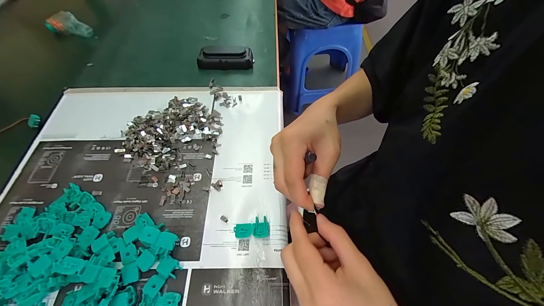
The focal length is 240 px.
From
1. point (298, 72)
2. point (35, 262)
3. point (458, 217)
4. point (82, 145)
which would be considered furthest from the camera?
point (298, 72)

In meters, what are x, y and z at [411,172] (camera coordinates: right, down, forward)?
(0.145, 0.020, 0.246)

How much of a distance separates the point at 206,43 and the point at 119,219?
0.402 m

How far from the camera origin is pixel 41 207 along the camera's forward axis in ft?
1.064

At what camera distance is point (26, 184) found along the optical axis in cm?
34.4

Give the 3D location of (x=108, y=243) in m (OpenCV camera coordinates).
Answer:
(-0.199, 0.110, 0.288)

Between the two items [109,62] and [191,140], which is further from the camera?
[109,62]

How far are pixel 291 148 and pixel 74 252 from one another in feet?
0.971

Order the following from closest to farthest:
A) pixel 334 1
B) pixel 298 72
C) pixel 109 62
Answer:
pixel 109 62, pixel 334 1, pixel 298 72

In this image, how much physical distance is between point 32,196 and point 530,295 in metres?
0.540

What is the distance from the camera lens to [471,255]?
194mm

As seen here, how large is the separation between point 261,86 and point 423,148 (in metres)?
0.300

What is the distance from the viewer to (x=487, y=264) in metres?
0.182

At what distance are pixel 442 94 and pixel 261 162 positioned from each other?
0.763 feet

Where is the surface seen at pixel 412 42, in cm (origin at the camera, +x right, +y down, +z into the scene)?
(15.8, -12.4, 26.6)

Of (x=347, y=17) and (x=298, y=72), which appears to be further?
(x=298, y=72)

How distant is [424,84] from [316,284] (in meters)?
0.212

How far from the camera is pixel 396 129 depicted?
27.0 cm

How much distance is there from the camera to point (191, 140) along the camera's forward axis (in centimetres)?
38.0

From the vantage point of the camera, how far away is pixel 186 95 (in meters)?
0.435

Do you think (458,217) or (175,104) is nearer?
(458,217)

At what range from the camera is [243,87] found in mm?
446

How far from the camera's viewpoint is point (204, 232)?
0.303 metres
